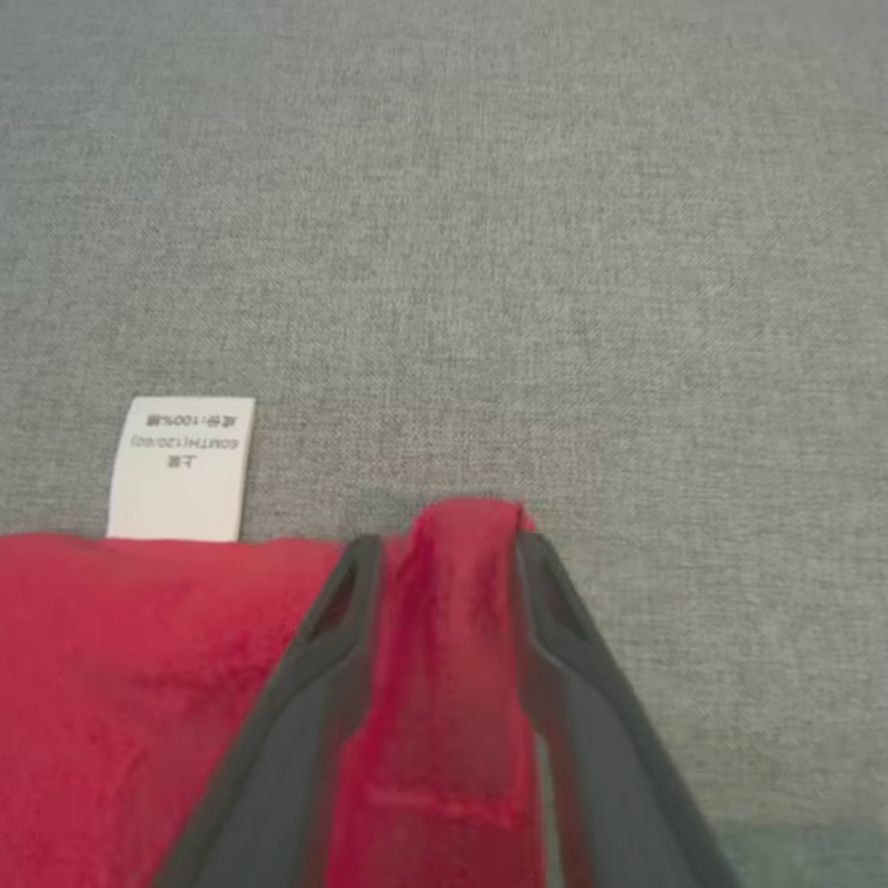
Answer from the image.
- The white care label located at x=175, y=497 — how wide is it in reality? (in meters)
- Around 0.027 m
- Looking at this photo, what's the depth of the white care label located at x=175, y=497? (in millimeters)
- Around 120 mm
